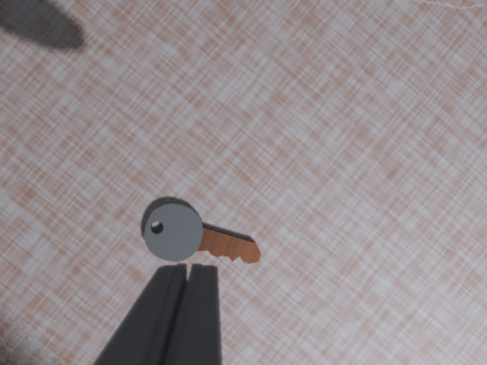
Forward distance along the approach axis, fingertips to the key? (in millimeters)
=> 73 millimetres
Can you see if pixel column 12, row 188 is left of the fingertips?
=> yes
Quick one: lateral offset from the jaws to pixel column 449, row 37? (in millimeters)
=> right by 73 millimetres
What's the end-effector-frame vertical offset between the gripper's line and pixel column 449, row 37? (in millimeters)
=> up by 30 millimetres
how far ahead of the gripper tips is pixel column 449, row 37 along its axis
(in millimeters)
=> 101 millimetres
